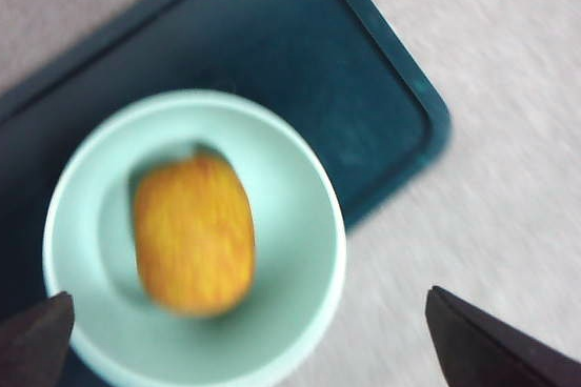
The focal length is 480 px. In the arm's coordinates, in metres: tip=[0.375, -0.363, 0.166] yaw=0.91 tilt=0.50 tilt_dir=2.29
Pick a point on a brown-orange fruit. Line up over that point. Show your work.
Brown-orange fruit: at (194, 232)
Where the gripper would land: (234, 280)
Error right in the picture ≈ -0.017 m
Error up in the picture ≈ 0.021 m
Picture right, in the arm's axes = (cos(yaw), sin(yaw)) = (cos(0.91), sin(0.91)) = (0.614, 0.790)
Picture up, in the arm's axes = (-sin(yaw), cos(yaw)) = (-0.790, 0.614)
Move = error right × picture right + error up × picture up = -0.017 × (0.614, 0.790) + 0.021 × (-0.790, 0.614) = (-0.027, -0.001) m
Goal = tip + move = (0.375, -0.363) + (-0.027, -0.001) = (0.348, -0.364) m
Length of the move = √((-0.027)² + (-0.001)²) = 0.027 m
Already lined up (within 0.02 m)? 0.027 ≥ 0.02, so no
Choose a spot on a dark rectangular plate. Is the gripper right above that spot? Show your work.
Dark rectangular plate: at (328, 73)
Where the gripper would land: (234, 280)
Error right in the picture ≈ 0.056 m
Error up in the picture ≈ 0.111 m
Picture right, in the arm's axes = (cos(yaw), sin(yaw)) = (cos(0.91), sin(0.91)) = (0.614, 0.790)
Picture up, in the arm's axes = (-sin(yaw), cos(yaw)) = (-0.790, 0.614)
Move = error right × picture right + error up × picture up = 0.056 × (0.614, 0.790) + 0.111 × (-0.790, 0.614) = (-0.053, 0.112) m
Goal = tip + move = (0.375, -0.363) + (-0.053, 0.112) = (0.322, -0.251) m
Length of the move = √((-0.053)² + 0.112²) = 0.124 m
Lined up (within 0.02 m)? 0.124 ≥ 0.02, so no
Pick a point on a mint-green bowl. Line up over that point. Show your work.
Mint-green bowl: at (320, 283)
Where the gripper would land: (234, 280)
Error right in the picture ≈ 0.038 m
Error up in the picture ≈ -0.002 m
Picture right, in the arm's axes = (cos(yaw), sin(yaw)) = (cos(0.91), sin(0.91)) = (0.614, 0.790)
Picture up, in the arm's axes = (-sin(yaw), cos(yaw)) = (-0.790, 0.614)
Move = error right × picture right + error up × picture up = 0.038 × (0.614, 0.790) + (-0.002) × (-0.790, 0.614) = (0.025, 0.029) m
Goal = tip + move = (0.375, -0.363) + (0.025, 0.029) = (0.400, -0.334) m
Length of the move = √(0.025² + 0.029²) = 0.038 m
Already lined up (within 0.02 m)? 0.038 ≥ 0.02, so no
